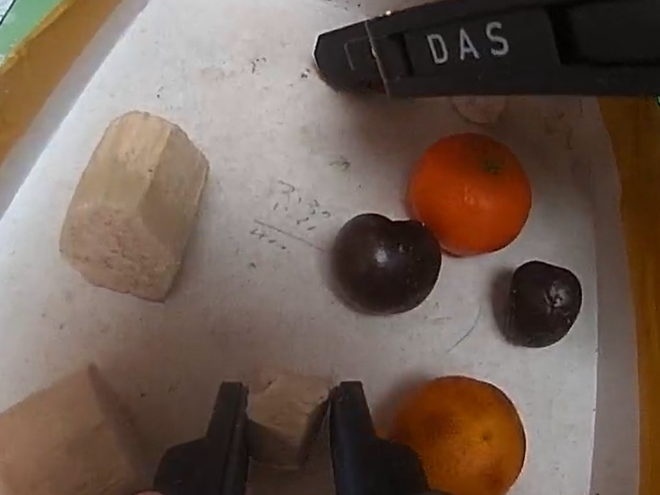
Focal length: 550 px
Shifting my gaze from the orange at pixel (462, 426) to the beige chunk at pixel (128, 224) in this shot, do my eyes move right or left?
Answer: Left
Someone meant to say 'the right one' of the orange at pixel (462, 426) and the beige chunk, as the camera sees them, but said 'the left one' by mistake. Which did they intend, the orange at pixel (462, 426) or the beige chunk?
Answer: The orange
